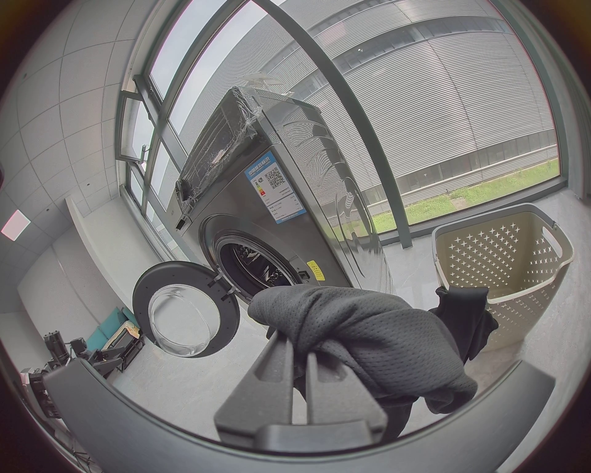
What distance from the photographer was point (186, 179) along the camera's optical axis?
0.34 meters

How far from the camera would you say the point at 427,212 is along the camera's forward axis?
807 millimetres

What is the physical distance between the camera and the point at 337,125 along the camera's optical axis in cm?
74.4

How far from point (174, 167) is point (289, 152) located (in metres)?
2.05

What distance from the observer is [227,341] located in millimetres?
591

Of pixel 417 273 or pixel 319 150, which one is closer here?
pixel 319 150

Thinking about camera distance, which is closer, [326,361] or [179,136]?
[326,361]

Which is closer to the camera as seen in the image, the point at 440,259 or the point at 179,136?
the point at 440,259

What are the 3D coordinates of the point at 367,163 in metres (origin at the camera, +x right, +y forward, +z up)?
(0.389, 0.780, 0.395)

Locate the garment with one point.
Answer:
[369,332]

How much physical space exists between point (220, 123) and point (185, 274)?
0.52m

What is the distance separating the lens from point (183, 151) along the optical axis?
1.31 m

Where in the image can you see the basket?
(485,258)

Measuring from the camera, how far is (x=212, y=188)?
1.016 feet

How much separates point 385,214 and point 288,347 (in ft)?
3.42

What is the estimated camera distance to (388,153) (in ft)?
2.39

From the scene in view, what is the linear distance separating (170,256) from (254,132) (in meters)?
4.07

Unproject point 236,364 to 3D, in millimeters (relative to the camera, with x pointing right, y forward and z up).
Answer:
(-349, 741, -746)

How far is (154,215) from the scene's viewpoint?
2.60 m
